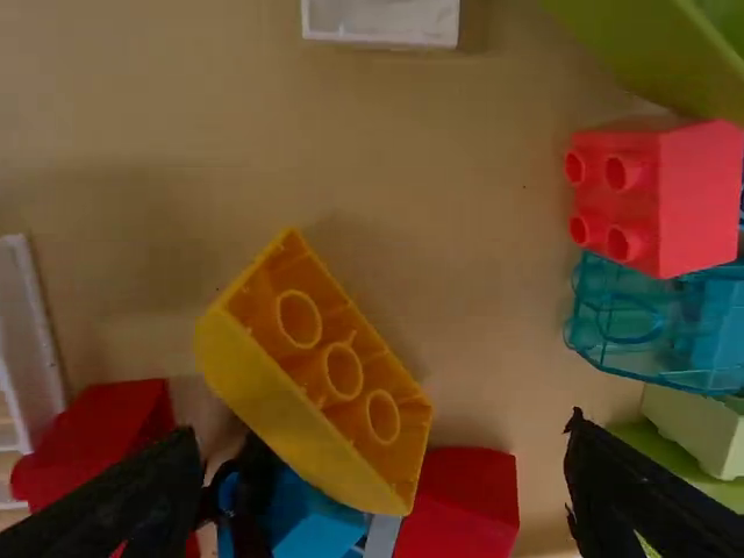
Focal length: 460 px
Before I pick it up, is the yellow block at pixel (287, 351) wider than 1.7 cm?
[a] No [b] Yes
[b]
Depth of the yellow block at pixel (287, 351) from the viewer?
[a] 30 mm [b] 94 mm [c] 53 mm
[b]
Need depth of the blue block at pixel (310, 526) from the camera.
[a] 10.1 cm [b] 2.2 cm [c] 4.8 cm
[a]
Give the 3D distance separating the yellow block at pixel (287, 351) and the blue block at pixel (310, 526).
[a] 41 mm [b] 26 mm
[a]
